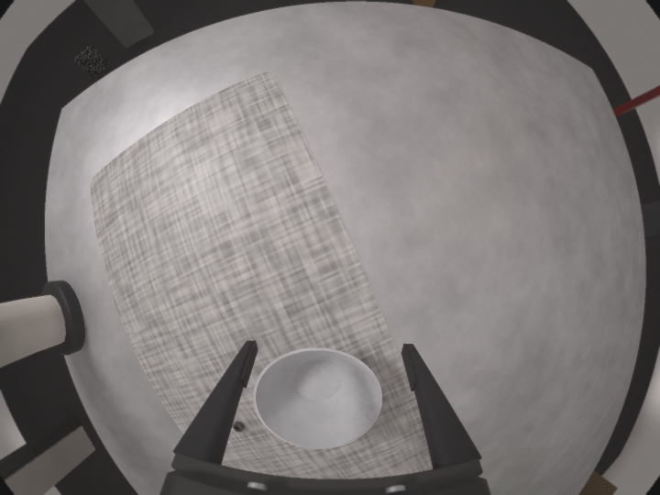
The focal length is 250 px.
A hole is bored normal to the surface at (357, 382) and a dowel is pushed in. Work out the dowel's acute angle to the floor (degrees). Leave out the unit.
34
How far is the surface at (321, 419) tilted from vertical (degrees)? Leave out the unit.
34
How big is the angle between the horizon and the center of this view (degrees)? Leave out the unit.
87
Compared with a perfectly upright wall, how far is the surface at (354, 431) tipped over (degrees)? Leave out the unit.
27
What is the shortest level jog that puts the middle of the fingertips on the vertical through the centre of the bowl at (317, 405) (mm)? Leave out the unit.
60
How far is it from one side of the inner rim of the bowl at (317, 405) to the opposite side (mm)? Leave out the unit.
83
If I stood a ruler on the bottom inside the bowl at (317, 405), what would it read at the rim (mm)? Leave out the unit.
35
